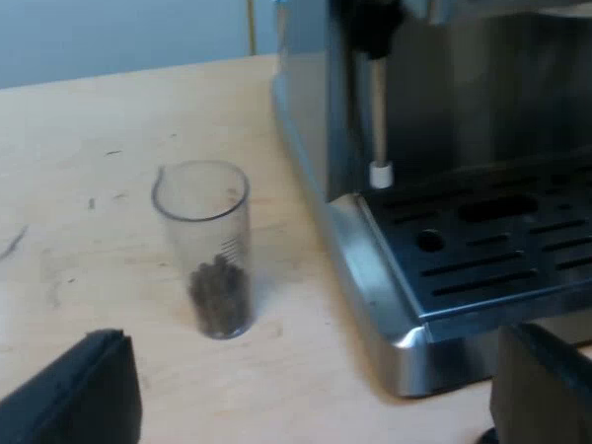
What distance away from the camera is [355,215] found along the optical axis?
390 mm

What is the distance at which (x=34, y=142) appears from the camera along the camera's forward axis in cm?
54.7

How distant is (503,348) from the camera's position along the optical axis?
114mm

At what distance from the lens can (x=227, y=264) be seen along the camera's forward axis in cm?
33.6

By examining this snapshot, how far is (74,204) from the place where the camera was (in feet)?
1.587

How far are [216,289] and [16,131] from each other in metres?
0.323

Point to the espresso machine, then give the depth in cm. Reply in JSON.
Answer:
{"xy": [323, 114], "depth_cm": 37.5}

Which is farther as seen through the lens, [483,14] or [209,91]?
[209,91]

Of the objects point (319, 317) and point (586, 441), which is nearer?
point (586, 441)

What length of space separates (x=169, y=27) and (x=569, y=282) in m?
0.884

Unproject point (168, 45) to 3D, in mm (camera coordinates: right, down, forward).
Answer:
(-225, -310, 1072)

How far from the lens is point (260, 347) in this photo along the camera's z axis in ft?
1.246

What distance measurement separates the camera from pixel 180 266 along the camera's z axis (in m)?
0.344

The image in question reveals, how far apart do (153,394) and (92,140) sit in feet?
0.911

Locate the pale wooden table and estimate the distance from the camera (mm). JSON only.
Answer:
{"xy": [86, 184], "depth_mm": 503}

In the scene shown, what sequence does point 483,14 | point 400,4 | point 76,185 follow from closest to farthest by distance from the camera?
point 483,14 < point 400,4 < point 76,185

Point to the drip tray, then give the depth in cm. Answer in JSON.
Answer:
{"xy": [510, 233], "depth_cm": 37.4}

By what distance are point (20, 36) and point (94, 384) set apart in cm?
105.7

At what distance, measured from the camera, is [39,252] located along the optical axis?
44.6cm

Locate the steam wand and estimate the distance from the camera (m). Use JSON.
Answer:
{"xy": [379, 114], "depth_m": 0.342}

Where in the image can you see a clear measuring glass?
(209,251)

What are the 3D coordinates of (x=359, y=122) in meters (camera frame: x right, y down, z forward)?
(0.039, -0.061, 0.369)
